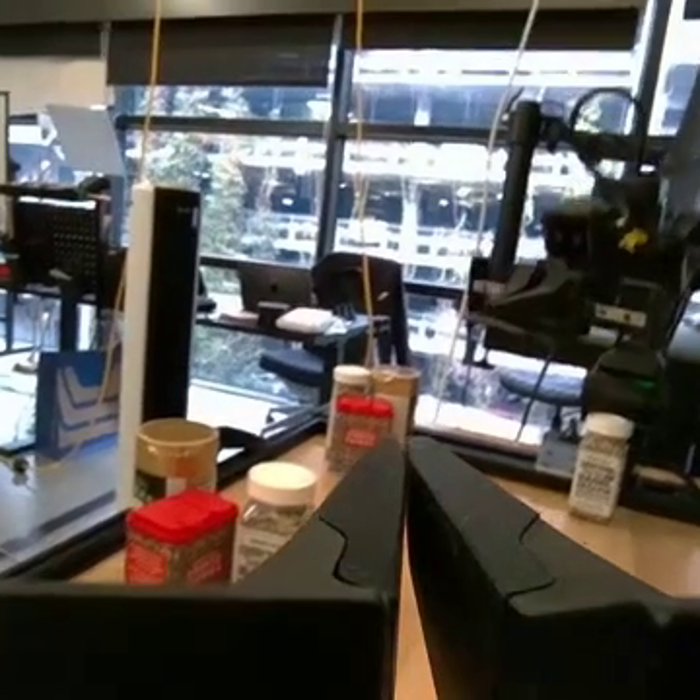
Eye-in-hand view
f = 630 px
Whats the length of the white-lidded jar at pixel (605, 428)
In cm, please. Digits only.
10.7
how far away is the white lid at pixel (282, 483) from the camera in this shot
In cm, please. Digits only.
40.0
